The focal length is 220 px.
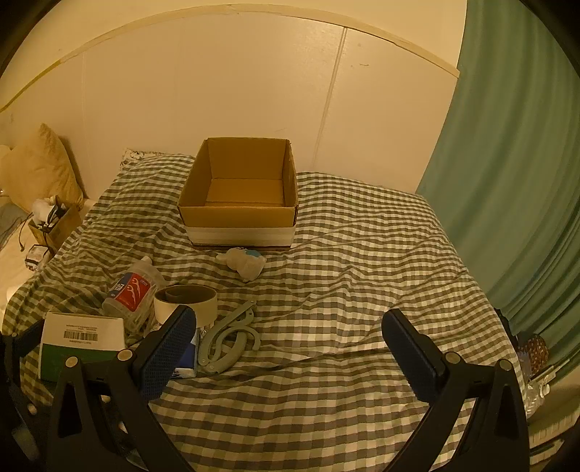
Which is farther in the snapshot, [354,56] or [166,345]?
[354,56]

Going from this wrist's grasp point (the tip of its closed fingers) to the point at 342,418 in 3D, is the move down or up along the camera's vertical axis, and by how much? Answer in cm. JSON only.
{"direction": "down", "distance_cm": 11.8}

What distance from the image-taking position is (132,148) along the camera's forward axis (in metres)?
0.505

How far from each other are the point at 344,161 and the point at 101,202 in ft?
2.029

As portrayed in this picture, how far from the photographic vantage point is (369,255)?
40.8cm

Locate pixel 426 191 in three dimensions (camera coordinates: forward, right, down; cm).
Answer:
(59.7, 42.9, -16.6)

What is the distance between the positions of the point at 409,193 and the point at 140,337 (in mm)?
664

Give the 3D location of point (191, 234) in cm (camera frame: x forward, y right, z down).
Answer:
(33.6, -15.8, -1.6)

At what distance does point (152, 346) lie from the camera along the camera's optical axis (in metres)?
0.067

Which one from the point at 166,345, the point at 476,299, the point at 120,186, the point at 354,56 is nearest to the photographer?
the point at 166,345

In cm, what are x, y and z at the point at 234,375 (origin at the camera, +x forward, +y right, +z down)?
(19.5, -5.6, 13.3)

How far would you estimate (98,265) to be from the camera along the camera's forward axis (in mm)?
262

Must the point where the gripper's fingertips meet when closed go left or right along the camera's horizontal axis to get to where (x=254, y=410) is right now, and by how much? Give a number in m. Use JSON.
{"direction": "left", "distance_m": 0.033}

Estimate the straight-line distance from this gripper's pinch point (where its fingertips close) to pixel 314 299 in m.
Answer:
0.187

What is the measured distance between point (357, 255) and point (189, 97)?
53.6 cm

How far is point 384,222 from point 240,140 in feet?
1.162

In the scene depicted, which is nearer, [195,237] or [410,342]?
[410,342]

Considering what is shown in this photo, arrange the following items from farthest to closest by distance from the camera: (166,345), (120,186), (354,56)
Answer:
1. (120,186)
2. (354,56)
3. (166,345)

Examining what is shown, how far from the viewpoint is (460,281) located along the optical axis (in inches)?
13.53

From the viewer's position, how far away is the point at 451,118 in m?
0.428

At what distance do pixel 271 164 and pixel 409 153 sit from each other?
0.375 m

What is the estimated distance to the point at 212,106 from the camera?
1.477 feet

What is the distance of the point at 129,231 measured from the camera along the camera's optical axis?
358 mm

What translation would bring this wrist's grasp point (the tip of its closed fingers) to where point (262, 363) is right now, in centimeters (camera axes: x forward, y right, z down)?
(8.3, -2.9, 9.0)

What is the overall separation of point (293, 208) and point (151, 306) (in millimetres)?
233

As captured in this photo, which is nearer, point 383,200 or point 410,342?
point 410,342

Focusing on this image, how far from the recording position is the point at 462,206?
690mm
